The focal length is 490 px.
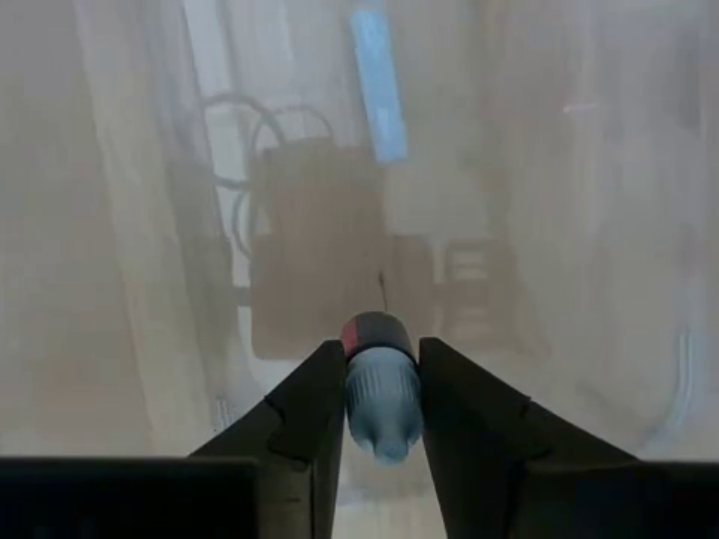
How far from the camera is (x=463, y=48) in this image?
135 millimetres

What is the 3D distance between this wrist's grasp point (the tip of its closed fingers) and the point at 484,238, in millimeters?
54

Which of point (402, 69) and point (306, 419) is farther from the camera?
point (402, 69)

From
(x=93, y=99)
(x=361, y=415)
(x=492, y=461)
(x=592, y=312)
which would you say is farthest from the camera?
(x=592, y=312)

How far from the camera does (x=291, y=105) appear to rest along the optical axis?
13.3 centimetres

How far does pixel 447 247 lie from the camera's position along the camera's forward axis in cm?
14.2

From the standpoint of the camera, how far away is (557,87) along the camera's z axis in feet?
0.457

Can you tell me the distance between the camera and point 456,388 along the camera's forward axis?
8.0 cm

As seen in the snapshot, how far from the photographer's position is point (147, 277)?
0.443ft

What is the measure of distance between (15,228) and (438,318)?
0.401 ft

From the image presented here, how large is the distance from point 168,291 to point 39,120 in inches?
2.24

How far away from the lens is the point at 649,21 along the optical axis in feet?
0.457

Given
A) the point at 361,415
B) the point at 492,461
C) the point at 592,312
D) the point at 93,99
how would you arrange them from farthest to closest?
the point at 592,312, the point at 93,99, the point at 361,415, the point at 492,461

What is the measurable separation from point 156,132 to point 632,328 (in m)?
0.152

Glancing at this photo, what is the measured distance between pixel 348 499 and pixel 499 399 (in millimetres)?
95

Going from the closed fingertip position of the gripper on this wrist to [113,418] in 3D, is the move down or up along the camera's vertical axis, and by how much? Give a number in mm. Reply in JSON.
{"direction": "down", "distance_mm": 24}

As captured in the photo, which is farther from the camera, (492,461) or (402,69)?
(402,69)

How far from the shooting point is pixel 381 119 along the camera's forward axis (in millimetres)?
136

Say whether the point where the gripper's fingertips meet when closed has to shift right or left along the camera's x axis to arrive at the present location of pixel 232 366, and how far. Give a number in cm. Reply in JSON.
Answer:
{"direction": "left", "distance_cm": 4.3}

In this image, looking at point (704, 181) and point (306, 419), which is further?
point (704, 181)

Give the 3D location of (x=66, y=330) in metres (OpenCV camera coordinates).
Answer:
(-0.084, 0.017, 0.135)

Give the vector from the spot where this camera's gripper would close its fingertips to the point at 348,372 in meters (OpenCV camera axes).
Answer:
(-0.008, 0.000, -0.013)

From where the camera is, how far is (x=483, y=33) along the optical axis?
13.5cm

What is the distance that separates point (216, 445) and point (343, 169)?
93 millimetres

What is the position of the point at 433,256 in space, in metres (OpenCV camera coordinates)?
(0.021, -0.004, 0.142)

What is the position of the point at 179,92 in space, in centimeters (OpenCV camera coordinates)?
(-4.9, -4.8, 12.9)

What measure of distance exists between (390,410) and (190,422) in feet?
0.261
